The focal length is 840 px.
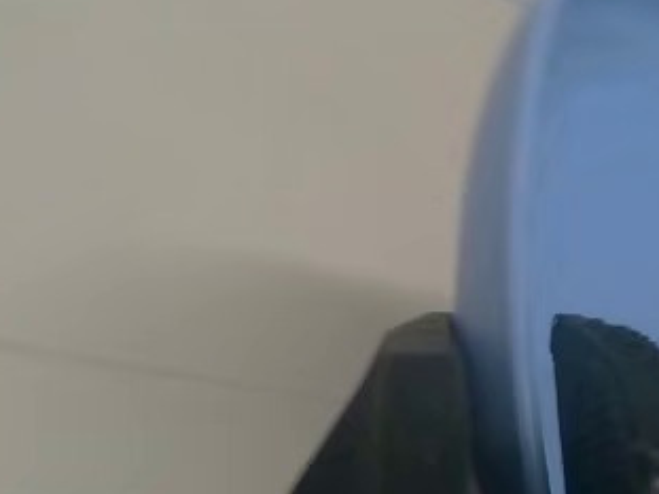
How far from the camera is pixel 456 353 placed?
3.14 inches

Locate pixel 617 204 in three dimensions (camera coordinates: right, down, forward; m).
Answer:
(0.054, -0.008, 0.152)

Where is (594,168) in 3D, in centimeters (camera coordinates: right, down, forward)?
(4.8, -1.4, 14.8)

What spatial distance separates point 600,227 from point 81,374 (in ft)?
0.515

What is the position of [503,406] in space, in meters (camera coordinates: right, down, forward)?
(0.017, 0.015, 0.079)

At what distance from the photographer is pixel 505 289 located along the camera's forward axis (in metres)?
0.082

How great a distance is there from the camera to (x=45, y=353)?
243 mm

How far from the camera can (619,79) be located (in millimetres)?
158

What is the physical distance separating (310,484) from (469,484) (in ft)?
0.044

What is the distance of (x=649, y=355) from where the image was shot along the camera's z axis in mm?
78

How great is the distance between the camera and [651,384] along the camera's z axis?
0.241 feet

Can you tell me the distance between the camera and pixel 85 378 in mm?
243

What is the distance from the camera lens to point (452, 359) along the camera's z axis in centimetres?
7.8

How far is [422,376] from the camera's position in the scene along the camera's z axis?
2.98 inches
